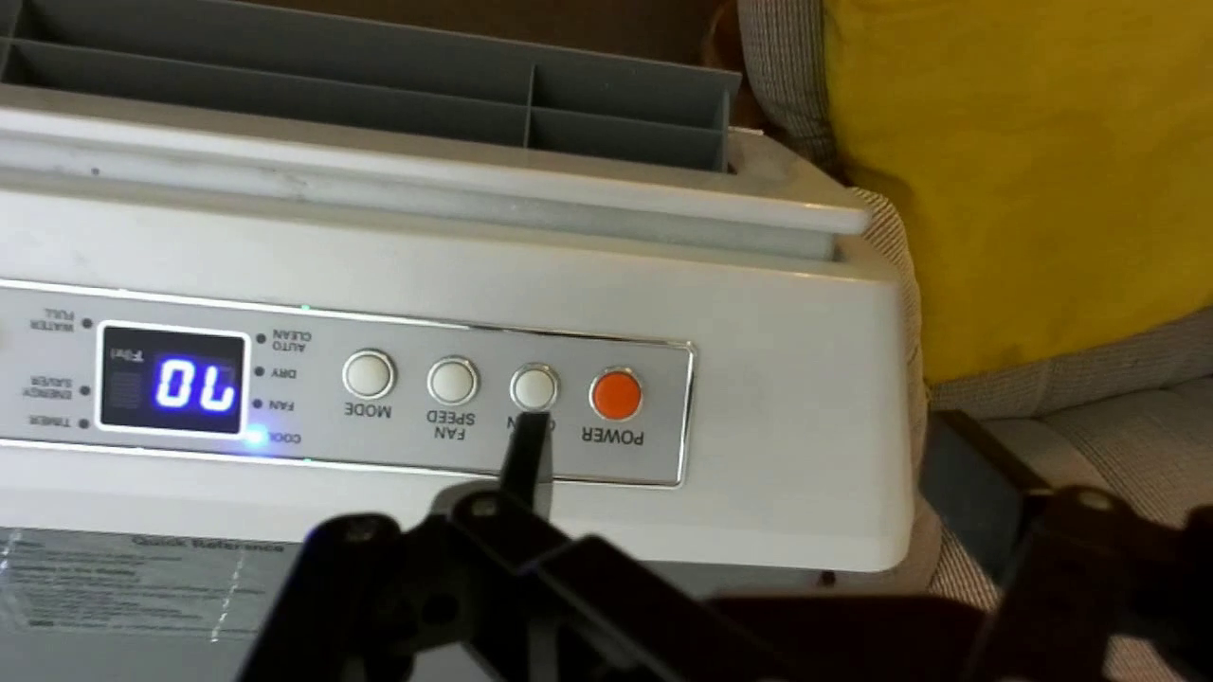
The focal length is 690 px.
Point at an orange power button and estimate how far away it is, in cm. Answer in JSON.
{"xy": [617, 395], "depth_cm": 22.7}
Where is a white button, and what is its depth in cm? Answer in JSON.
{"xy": [535, 387], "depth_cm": 22.4}
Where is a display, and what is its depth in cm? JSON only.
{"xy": [173, 381], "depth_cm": 21.1}
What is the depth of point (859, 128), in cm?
51.2
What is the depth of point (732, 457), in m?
0.236
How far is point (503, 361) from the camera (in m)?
0.222
